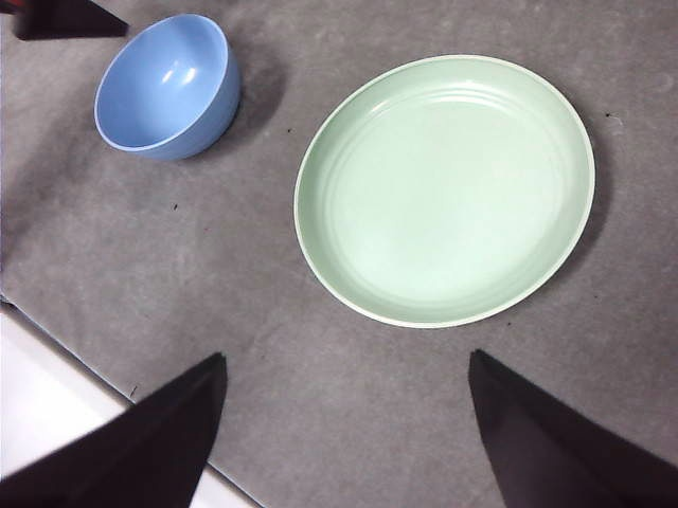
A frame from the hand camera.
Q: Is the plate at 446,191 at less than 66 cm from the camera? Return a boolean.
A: true
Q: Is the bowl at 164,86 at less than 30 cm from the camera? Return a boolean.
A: false
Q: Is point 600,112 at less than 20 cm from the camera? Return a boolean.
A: false
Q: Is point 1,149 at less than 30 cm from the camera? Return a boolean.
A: false
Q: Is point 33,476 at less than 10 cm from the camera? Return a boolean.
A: true
